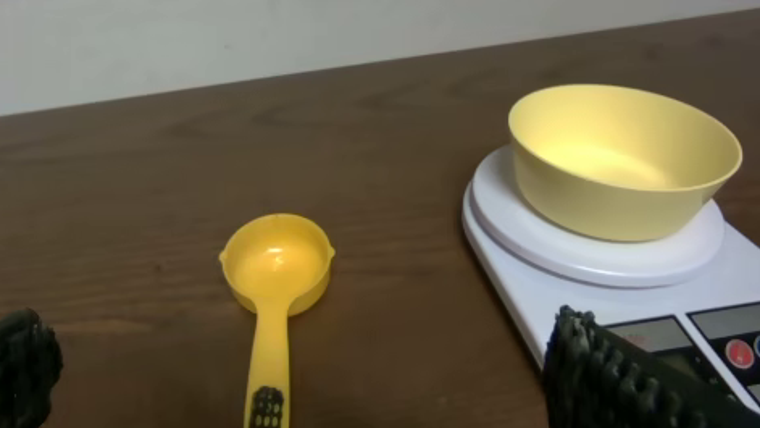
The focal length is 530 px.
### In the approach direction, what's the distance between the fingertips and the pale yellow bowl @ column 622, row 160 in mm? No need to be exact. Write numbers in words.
two hundred thirty-four millimetres

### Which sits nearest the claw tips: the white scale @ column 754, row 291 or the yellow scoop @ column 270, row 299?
the yellow scoop

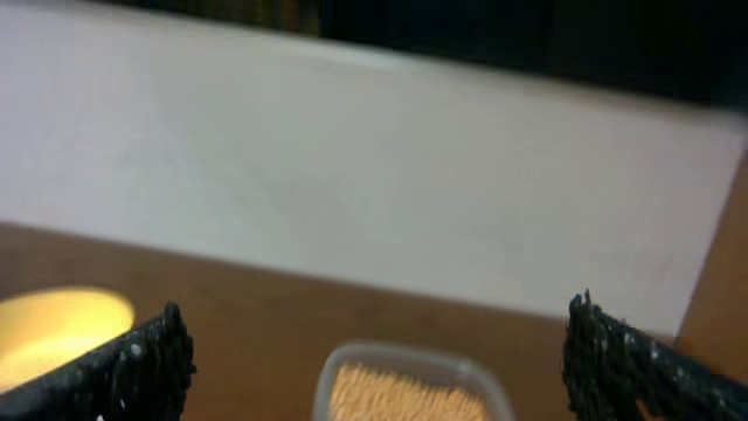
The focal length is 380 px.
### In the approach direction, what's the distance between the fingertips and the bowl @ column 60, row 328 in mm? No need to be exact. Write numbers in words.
one hundred seventy-nine millimetres

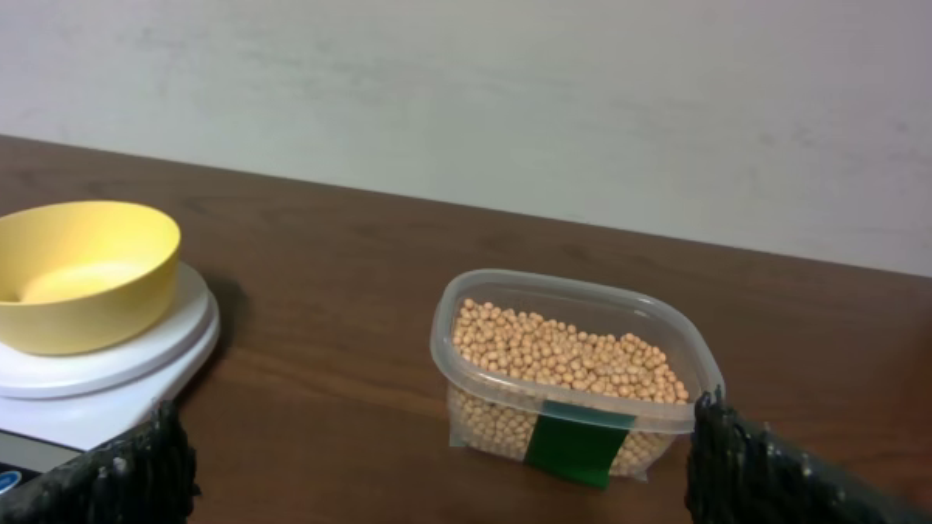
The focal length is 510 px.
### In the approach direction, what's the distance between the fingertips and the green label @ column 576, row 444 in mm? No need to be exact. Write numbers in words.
one hundred thirty-one millimetres

